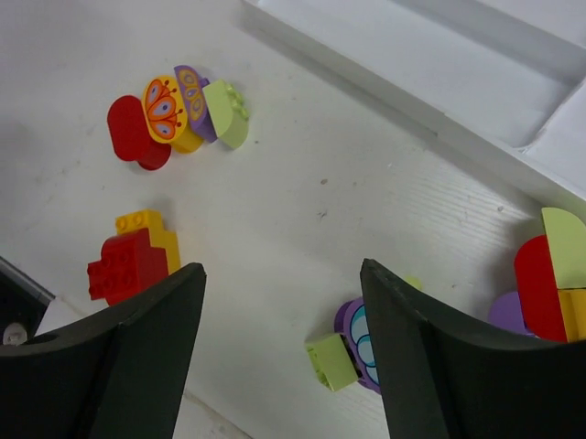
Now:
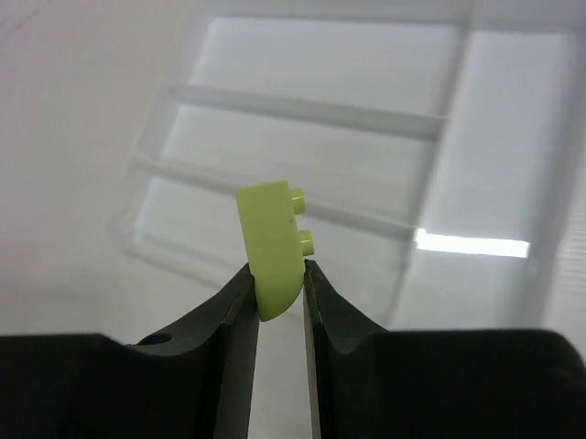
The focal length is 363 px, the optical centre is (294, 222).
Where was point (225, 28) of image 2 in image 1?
out of view
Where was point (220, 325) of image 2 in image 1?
on the gripper
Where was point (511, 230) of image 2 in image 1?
out of view
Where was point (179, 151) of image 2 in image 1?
out of view
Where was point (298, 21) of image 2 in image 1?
out of view
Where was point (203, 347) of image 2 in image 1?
on the gripper
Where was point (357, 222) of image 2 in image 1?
[516, 52]
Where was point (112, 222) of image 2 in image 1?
out of view
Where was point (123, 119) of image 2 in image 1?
out of view
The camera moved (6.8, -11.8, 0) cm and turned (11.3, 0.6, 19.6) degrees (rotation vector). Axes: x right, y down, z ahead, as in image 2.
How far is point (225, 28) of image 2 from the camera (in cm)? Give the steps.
In image 1: out of view, so can't triangulate
Estimated depth ≈ 37.5 cm
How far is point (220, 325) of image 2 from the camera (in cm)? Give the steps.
In image 1: it moves with the camera, so can't triangulate
Estimated depth ≈ 8.3 cm
